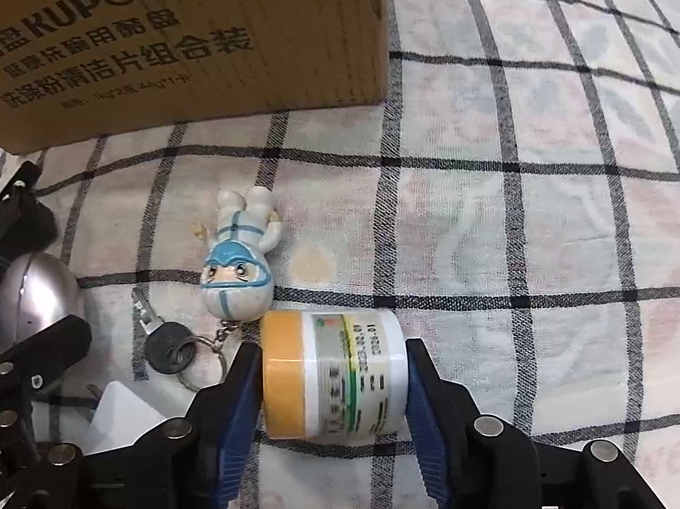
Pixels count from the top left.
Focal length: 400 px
[request] Looking at this photo, what's the depth of the key at x=169, y=351?
[reply] 149 millimeters
[request] Is the breadth of the yellow lid at x=282, y=327 smaller than 25 millimeters? Reply YES or NO.
[reply] YES
[request] What's the z-distance of the yellow lid at x=282, y=327 from the camera?
[reply] 109 millimeters
